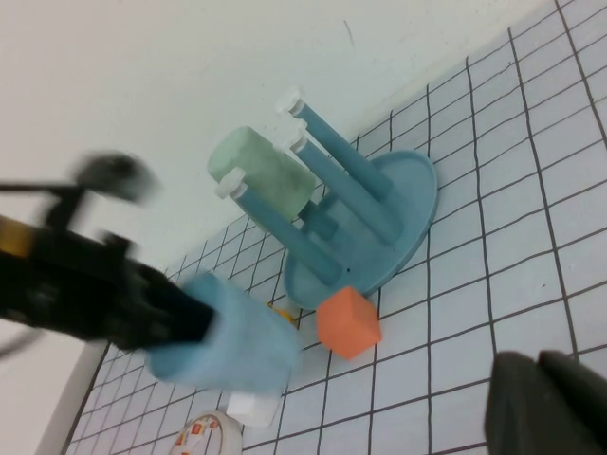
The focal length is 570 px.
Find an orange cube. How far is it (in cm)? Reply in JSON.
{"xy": [348, 331], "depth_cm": 37.7}
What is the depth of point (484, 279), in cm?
35.5
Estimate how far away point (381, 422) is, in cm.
34.6
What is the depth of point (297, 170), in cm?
46.5
